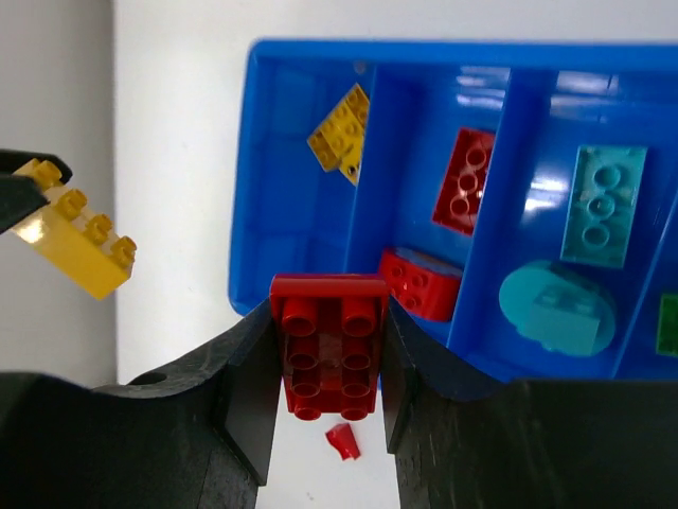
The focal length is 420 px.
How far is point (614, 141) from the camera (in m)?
0.23
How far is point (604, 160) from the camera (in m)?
0.22
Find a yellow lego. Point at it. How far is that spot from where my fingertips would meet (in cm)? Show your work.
Where the fingertips would meet: pixel (332, 305), depth: about 14.9 cm
Yellow lego: pixel (74, 235), depth: about 18.4 cm
Forward = object depth - fingertip depth = 18.4 - 14.9 = 3.5 cm
Right of the fingertips: about -11.6 cm
Down from the fingertips: about -2.6 cm
Distance = sqrt(forward^2 + right^2 + down^2) = sqrt(3.5^2 + (-11.6)^2 + (-2.6)^2) = 12.4 cm
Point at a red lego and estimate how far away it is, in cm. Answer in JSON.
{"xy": [328, 317], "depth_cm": 12.0}
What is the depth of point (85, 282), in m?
0.19
